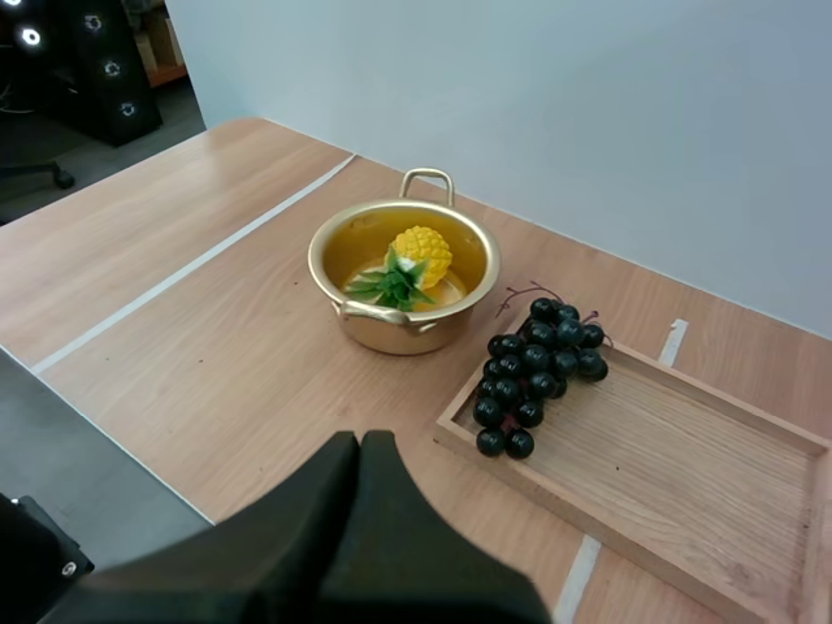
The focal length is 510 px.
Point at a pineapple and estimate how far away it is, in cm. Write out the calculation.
Pixel: (417, 260)
Endpoints: (386, 256), (432, 302)
Span in pixels = √((432 - 386)² + (302 - 256)²) = 65 px
Real span ≈ 5.9 cm
Depth = focal length · real span / span in pixels = 510 · 5.9 / 65 = 46.3 cm
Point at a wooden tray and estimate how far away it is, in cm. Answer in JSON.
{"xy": [700, 486], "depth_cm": 36.2}
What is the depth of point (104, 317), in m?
0.465
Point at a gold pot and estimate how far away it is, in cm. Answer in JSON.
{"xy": [359, 233], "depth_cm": 49.1}
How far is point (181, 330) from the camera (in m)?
0.457
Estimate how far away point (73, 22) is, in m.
1.716
